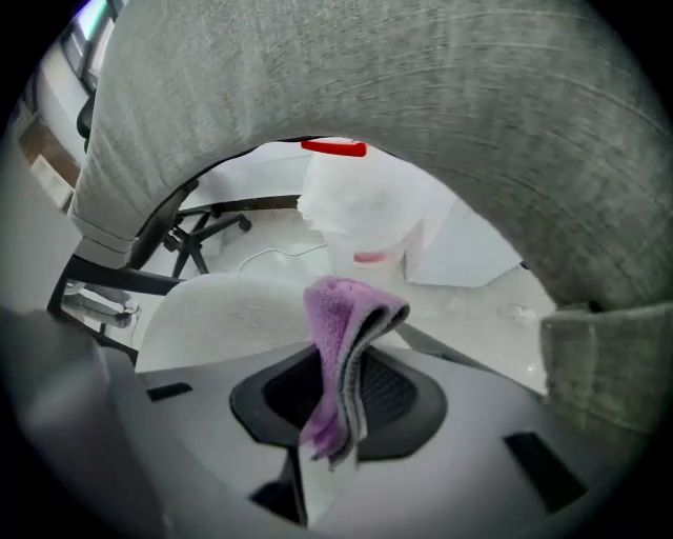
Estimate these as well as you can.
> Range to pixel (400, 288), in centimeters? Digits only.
56.5
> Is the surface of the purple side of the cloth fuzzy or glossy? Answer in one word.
Fuzzy
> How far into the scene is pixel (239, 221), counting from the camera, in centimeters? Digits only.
80.2
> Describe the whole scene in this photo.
A fisheye view shows a gripper with black fingertips holding a purple and grey cloth. Large curved shapes of grey fabric arch across the top and right. Beyond them are a pale floor, the wheeled base of an office chair and something draped in white with red parts.
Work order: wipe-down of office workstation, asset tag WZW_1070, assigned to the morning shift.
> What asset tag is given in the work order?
The asset tag is WZW_1070.
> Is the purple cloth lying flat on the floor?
No, it is held up at the gripper's black fingertips.
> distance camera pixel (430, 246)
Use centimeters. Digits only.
37.3
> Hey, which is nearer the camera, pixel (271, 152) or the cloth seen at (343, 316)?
cloth seen at (343, 316)
